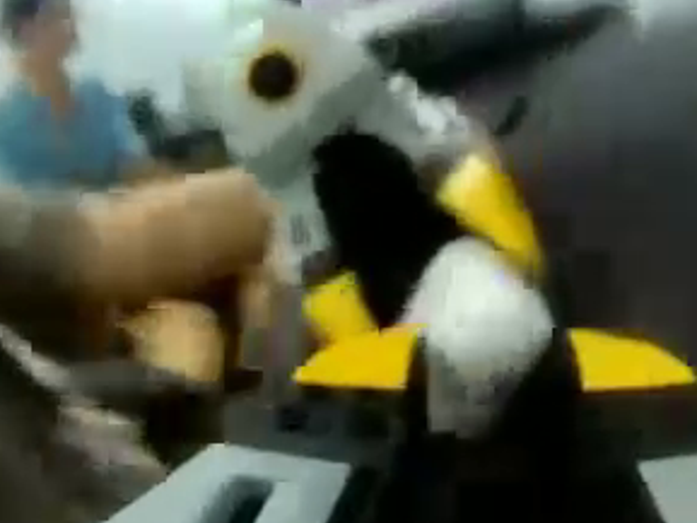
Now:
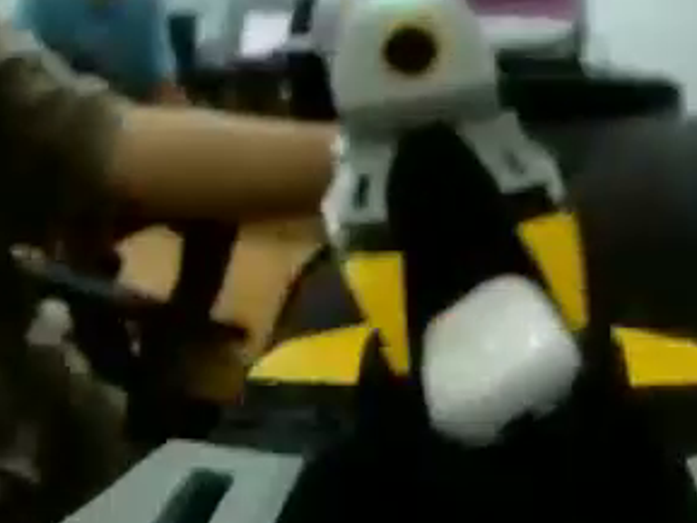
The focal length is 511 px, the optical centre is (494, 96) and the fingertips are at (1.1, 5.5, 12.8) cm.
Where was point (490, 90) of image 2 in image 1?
[375, 81]
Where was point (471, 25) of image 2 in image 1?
[324, 29]
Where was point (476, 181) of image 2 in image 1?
[402, 174]
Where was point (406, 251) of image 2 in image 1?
[356, 268]
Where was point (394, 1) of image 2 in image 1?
[237, 41]
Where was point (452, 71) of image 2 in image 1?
[324, 80]
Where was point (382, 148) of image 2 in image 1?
[300, 176]
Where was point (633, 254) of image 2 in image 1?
[583, 196]
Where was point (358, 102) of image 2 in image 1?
[256, 146]
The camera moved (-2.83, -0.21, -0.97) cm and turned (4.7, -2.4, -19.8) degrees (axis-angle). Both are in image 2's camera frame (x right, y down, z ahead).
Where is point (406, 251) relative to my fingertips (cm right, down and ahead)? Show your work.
In image 1: (356, 268)
Lens distortion: too large to triangulate
Estimated depth ≈ 17.1 cm
Right of the camera ≈ -3.1 cm
Down from the camera ≈ 5.4 cm
Offset = (right, down, depth) - fingertips = (-3.1, 5.4, 17.1) - (1.1, 5.5, 12.8) = (-4.2, -0.1, 4.3) cm
Is that point where the fingertips would close? no
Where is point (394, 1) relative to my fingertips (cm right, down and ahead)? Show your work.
In image 1: (237, 41)
Lens distortion: too large to triangulate
Estimated depth ≈ 21.5 cm
Right of the camera = (x - centre x) × depth / focal length = (394 - 494) × 21.5 / 511 = -4.2 cm
Down from the camera = (y - centre y) × depth / focal length = (1 - 96) × 21.5 / 511 = -4.0 cm
Offset = (right, down, depth) - fingertips = (-4.2, -4.0, 21.5) - (1.1, 5.5, 12.8) = (-5.3, -9.5, 8.7) cm
Is that point where the fingertips would close? no
